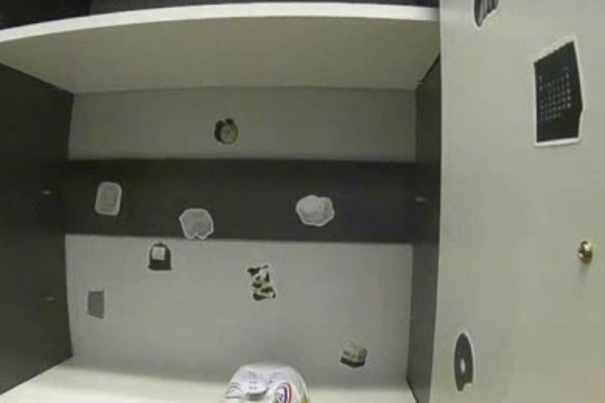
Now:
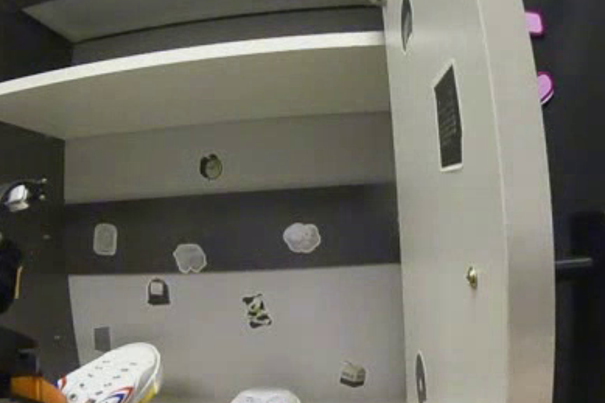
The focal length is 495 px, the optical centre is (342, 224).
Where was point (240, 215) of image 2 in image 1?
[252, 183]
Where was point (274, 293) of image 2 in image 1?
[280, 265]
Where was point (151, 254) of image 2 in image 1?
[155, 217]
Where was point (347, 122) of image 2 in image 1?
[370, 97]
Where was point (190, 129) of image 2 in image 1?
[207, 92]
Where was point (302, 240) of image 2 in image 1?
[314, 213]
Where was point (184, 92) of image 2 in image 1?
[213, 52]
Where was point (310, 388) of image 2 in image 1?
[311, 366]
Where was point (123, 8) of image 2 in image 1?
out of view
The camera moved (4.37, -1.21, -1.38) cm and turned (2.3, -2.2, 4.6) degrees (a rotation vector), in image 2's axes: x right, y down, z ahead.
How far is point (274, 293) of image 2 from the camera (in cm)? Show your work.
In image 1: (280, 265)
Lens distortion: too large to triangulate
Depth by eye ≈ 68.9 cm
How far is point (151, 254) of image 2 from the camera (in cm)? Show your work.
In image 1: (155, 217)
Lens distortion: too large to triangulate
Depth by eye ≈ 69.0 cm
